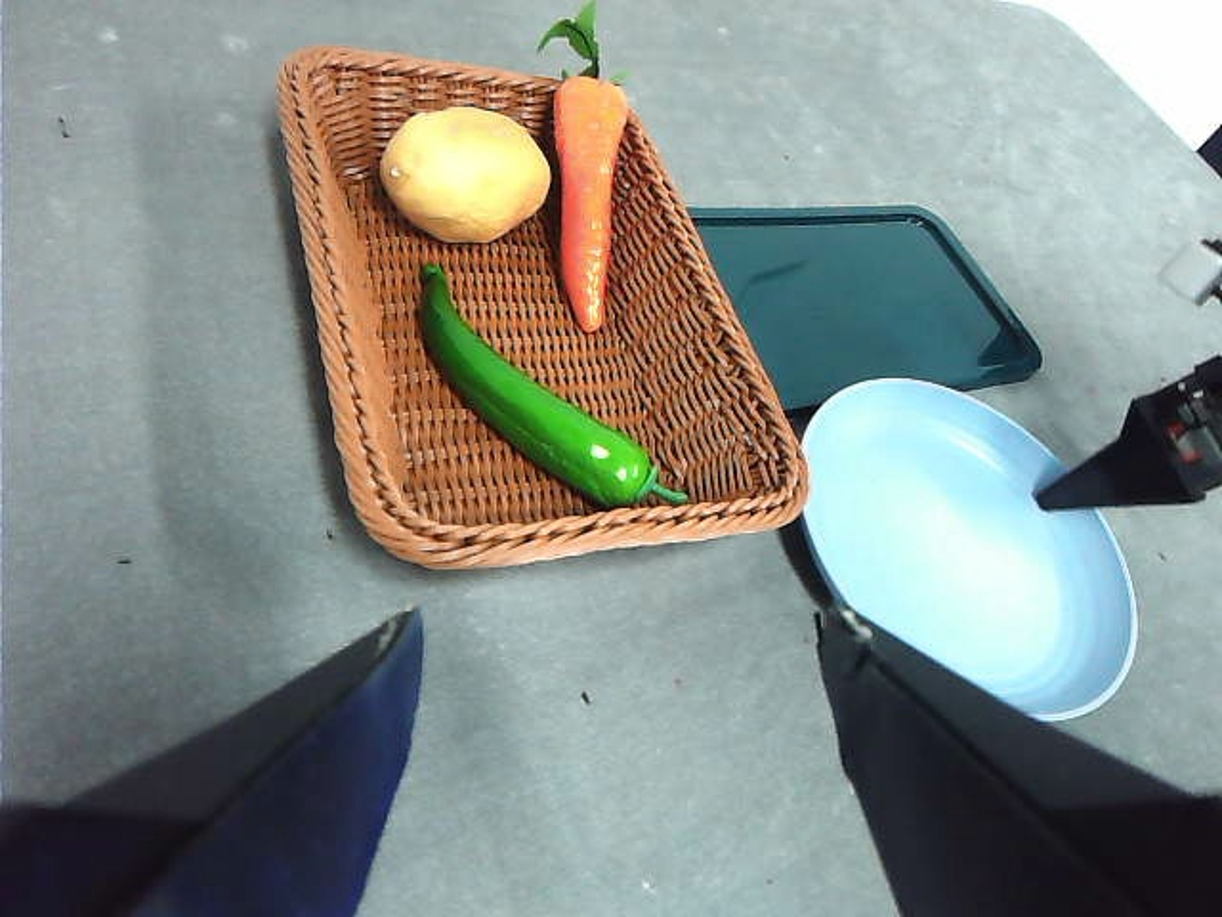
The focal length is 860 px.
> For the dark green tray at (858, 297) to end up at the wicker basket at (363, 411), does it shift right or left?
Left
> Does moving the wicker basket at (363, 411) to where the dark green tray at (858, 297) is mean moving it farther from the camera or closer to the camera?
Farther
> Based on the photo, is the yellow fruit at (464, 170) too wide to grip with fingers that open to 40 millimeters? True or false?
True
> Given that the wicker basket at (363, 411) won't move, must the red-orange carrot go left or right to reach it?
Left
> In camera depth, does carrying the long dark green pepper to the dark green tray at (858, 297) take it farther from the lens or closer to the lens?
Farther
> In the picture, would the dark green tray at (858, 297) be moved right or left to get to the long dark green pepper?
Left
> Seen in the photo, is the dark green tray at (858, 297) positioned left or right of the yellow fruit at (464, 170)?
Right
